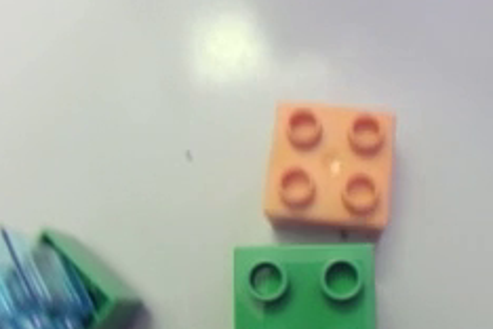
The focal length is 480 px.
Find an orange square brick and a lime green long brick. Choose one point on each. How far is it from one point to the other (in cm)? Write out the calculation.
Orange square brick: pixel (331, 159), depth: about 11.9 cm
Lime green long brick: pixel (304, 285), depth: about 11.1 cm
Gap in the image plane: about 3.1 cm
Depth gap = 11.9 - 11.1 = 0.8 cm
Total distance = sqrt(gap in the image plane^2 + depth gap^2) = sqrt(3.1^2 + 0.8^2) = 3.2 cm
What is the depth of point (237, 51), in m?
0.147
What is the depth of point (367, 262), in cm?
11.2
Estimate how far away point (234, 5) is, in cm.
15.1
